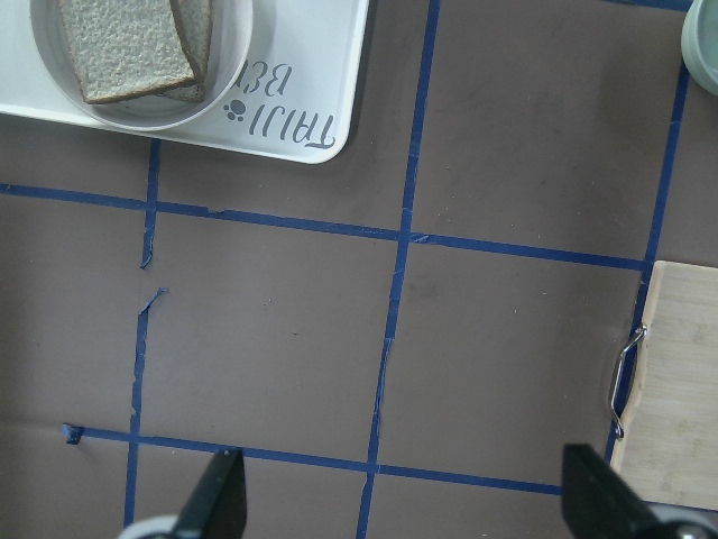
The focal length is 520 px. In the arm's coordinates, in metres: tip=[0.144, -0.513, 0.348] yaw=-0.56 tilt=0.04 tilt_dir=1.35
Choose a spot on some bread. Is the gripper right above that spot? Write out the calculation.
Bread: at (128, 55)
Where the gripper would land: (379, 302)
Offset right in the image ≈ -0.214 m
Offset up in the image ≈ 0.226 m
Image right, in the arm's axes = (cos(yaw), sin(yaw)) = (cos(-0.56), sin(-0.56)) = (0.847, -0.531)
Image up, in the arm's axes = (-sin(yaw), cos(yaw)) = (0.531, 0.847)
Move = offset right × image right + offset up × image up = -0.214 × (0.847, -0.531) + 0.226 × (0.531, 0.847) = (-0.061, 0.305) m
Target = tip + move = (0.144, -0.513) + (-0.061, 0.305) = (0.083, -0.208) m
Length of the move = √((-0.061)² + 0.305²) = 0.311 m
Lined up (within 0.02 m)? 0.311 ≥ 0.02, so no
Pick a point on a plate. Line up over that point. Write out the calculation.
Plate: at (150, 112)
Where the gripper would land: (379, 302)
Offset right in the image ≈ -0.211 m
Offset up in the image ≈ 0.185 m
Image right, in the arm's axes = (cos(yaw), sin(yaw)) = (cos(-0.56), sin(-0.56)) = (0.847, -0.531)
Image up, in the arm's axes = (-sin(yaw), cos(yaw)) = (0.531, 0.847)
Move = offset right × image right + offset up × image up = -0.211 × (0.847, -0.531) + 0.185 × (0.531, 0.847) = (-0.080, 0.269) m
Target = tip + move = (0.144, -0.513) + (-0.080, 0.269) = (0.064, -0.244) m
Length of the move = √((-0.080)² + 0.269²) = 0.281 m
Lined up before the move (within 0.02 m)? 0.281 ≥ 0.02, so no
